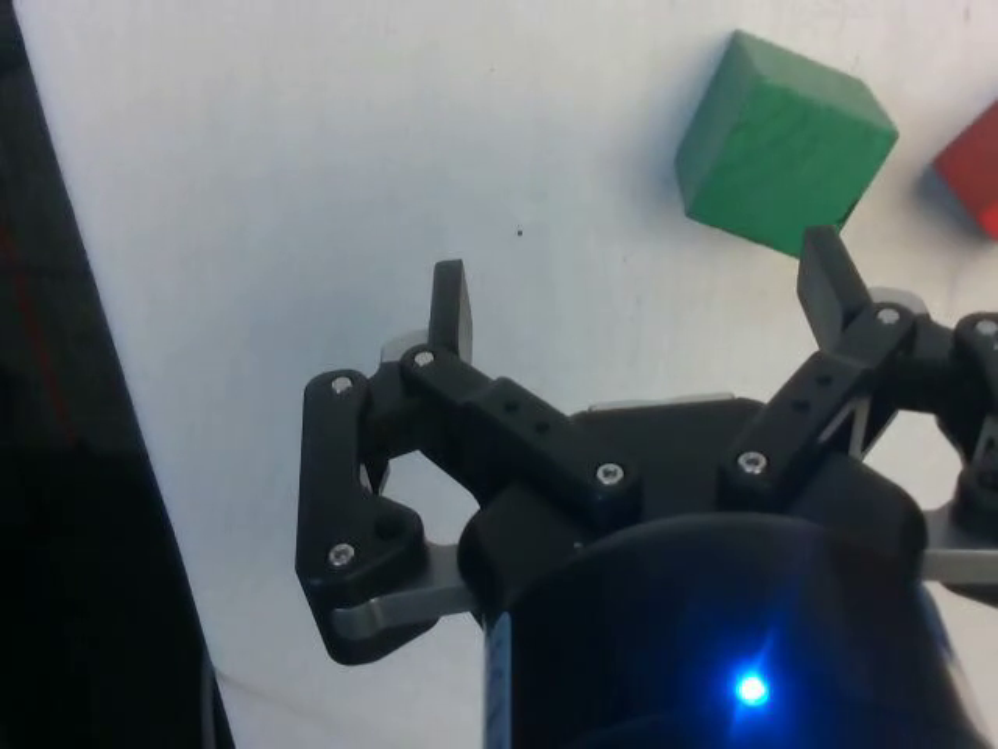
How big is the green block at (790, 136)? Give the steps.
Real size ≈ 6.6 cm
Endpoints: (742, 237), (825, 65)
Size in the image = √((825 − 742)² + (237 − 65)²) = 191 px
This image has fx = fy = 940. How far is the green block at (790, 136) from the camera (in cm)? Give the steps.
Distance = focal length × real size / size in the image = 940 × 6.6 / 191 = 32.5 cm
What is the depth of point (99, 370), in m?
1.49
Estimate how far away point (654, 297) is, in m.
0.39
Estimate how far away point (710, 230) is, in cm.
37.0
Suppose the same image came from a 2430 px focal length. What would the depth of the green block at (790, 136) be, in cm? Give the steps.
Distance = focal length × real size / size in the image = 2430 × 6.6 / 191 = 84.0 cm
